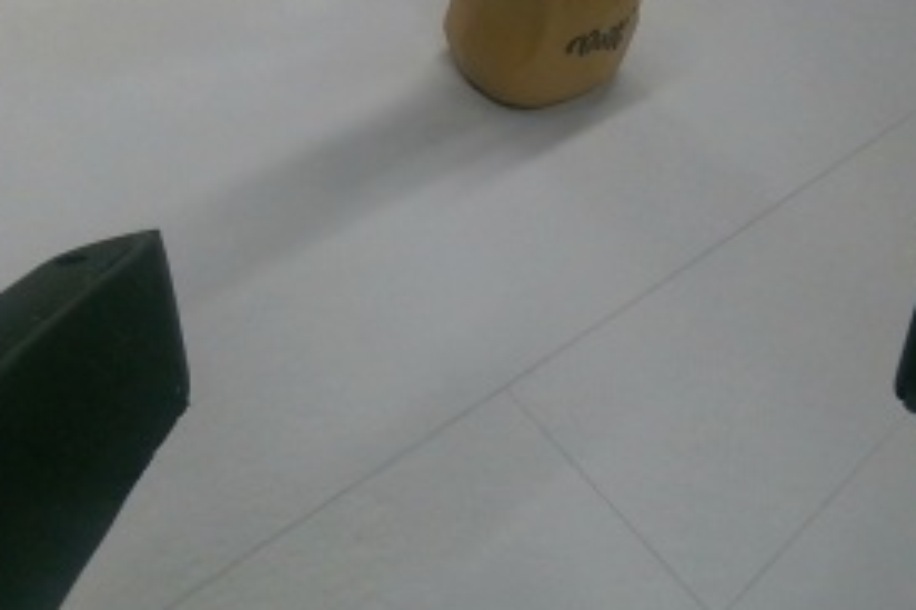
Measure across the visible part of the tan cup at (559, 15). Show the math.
True size ~ 8.1 cm
Endpoints: (448, 15), (637, 15)
Size in pixels = 637 - 448 = 189 px
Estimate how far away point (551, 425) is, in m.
0.23
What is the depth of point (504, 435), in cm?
22.6
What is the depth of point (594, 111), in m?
0.33
